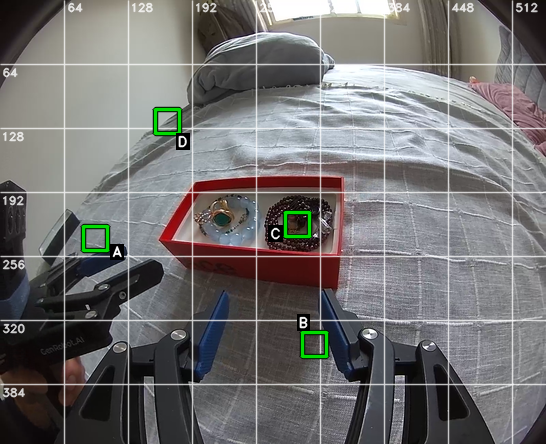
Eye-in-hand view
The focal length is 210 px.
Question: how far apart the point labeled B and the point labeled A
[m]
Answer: It's about 0.51 m.

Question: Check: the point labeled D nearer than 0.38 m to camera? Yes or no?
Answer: No.

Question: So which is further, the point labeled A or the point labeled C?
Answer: It would be the point labeled A.

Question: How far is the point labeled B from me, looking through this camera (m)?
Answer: Close to 0.16 m.

